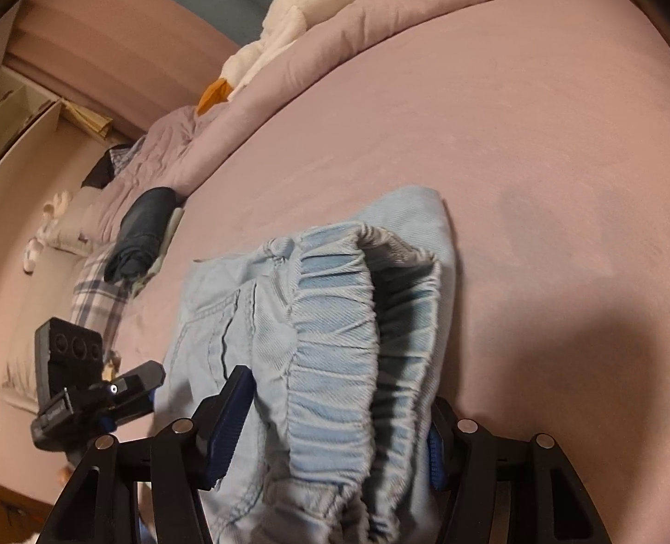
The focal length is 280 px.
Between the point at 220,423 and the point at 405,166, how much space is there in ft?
0.51

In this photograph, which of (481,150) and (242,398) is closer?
(242,398)

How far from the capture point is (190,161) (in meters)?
0.52

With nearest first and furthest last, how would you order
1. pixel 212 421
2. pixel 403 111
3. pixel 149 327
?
pixel 212 421
pixel 403 111
pixel 149 327

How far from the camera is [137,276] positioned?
19.26 inches

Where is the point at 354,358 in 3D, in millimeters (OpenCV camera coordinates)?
(5, 24, 75)

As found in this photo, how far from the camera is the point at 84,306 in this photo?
0.53 m

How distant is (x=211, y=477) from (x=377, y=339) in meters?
0.06

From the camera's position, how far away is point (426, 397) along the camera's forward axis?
7.9 centimetres

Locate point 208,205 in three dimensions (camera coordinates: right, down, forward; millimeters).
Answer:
(-206, -113, 428)

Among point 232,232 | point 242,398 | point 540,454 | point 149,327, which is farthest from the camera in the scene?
point 149,327

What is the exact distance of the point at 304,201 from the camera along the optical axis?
0.21m

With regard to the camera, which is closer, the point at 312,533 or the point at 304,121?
the point at 312,533

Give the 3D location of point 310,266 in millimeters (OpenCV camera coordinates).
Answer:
(-7, -2, 87)

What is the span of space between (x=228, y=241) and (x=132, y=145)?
1.40 m

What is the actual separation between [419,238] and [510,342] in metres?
0.05

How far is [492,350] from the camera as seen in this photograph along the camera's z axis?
8.2cm

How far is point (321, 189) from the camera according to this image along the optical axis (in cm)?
20.3

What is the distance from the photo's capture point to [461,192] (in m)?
0.12

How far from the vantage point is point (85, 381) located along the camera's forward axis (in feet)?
0.59

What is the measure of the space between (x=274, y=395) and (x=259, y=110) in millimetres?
470

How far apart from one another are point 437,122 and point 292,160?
0.519 feet

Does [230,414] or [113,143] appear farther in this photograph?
[113,143]
